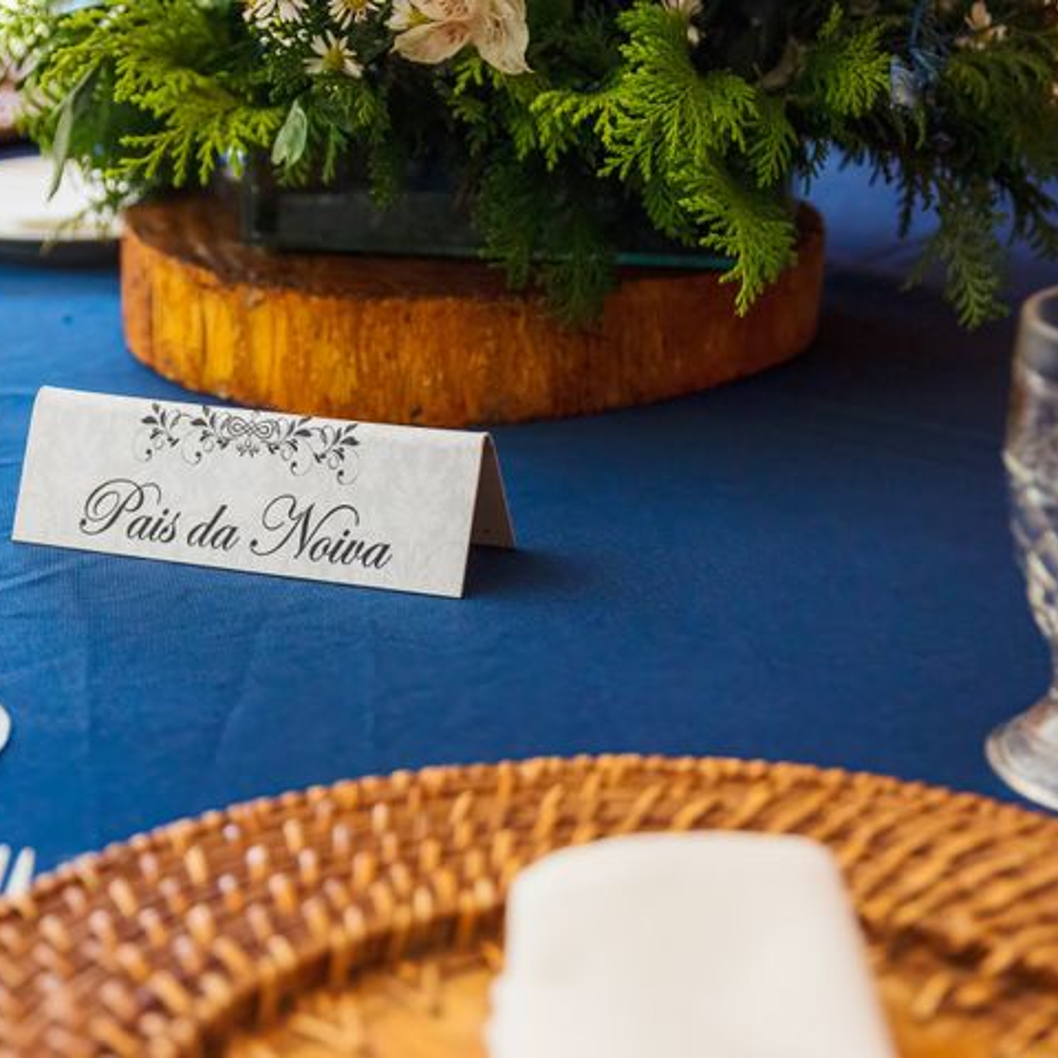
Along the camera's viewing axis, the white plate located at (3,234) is 123.8 cm out.
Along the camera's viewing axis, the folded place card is 92.2 cm out.
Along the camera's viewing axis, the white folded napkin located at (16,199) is 129.4 cm out.
